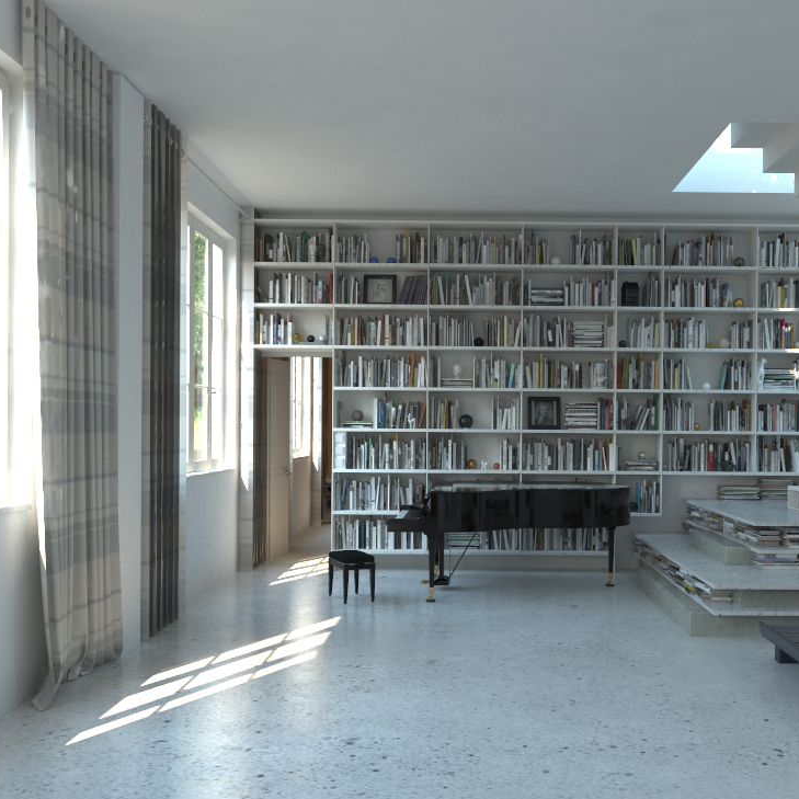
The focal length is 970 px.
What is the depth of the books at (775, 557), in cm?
671.7
